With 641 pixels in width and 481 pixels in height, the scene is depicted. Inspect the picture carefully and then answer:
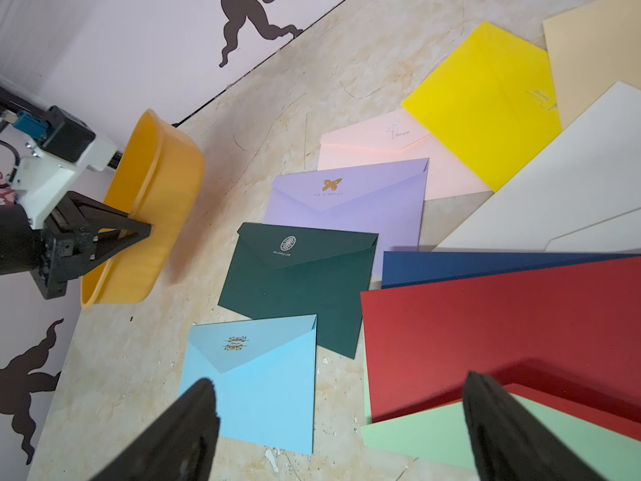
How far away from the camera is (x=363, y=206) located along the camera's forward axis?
1.035ft

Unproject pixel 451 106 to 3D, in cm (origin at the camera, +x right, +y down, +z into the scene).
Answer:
(13.2, -12.5, 28.0)

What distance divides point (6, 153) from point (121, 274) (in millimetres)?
610

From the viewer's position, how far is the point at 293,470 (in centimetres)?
27.6

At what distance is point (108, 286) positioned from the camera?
1.268 ft

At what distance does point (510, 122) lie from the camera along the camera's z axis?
0.241m

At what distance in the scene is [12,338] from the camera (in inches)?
26.31

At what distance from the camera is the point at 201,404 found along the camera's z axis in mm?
92

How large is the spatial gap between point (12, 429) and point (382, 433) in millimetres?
801

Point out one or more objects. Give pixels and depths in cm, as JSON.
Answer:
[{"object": "light blue envelope", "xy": [258, 390], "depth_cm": 32.7}, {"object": "pale green envelope", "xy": [432, 432], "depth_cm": 20.7}]

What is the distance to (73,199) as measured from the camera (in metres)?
0.315

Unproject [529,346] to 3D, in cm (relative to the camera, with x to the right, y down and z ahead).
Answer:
(13.6, 6.3, 18.4)

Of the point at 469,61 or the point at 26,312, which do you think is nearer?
the point at 469,61

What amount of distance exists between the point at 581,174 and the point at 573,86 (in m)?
0.075

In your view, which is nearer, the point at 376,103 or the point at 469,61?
the point at 469,61

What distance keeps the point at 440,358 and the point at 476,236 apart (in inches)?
3.72

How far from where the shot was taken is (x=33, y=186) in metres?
0.282

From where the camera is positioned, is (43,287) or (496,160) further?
(43,287)
